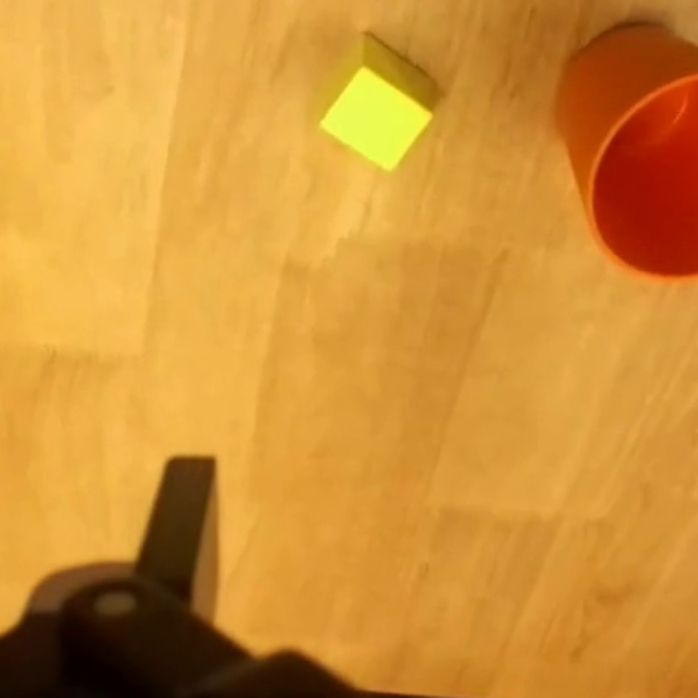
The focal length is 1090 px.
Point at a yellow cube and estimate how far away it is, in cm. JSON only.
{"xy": [387, 103], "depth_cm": 40.7}
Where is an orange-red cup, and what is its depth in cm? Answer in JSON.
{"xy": [685, 136], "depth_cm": 43.5}
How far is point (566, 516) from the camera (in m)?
0.57
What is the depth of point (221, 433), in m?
0.53
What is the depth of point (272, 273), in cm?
47.9
